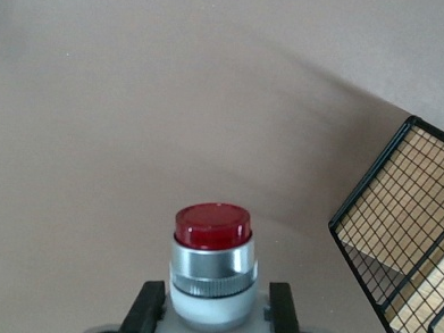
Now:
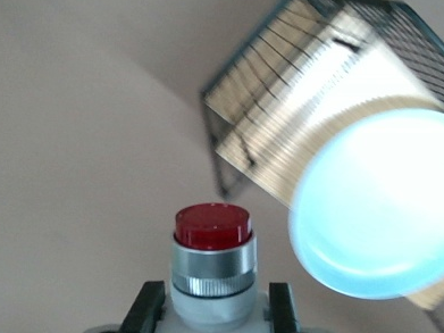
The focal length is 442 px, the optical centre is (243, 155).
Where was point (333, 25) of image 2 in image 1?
out of view
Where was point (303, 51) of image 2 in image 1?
out of view
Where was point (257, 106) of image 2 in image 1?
[428, 280]
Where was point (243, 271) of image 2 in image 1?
moved
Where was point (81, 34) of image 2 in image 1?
hidden
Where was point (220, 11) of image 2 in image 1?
[342, 154]
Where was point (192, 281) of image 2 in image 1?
moved
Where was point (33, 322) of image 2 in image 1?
out of view
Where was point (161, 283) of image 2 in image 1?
on the gripper
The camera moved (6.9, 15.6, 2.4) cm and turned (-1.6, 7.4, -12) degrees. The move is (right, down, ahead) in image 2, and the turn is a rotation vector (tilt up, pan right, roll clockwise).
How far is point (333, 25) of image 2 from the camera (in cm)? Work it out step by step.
In image 1: out of view, so can't triangulate
Depth by eye ≈ 32.6 cm
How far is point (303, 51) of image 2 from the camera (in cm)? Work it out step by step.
In image 1: out of view, so can't triangulate
Depth by eye ≈ 33.8 cm
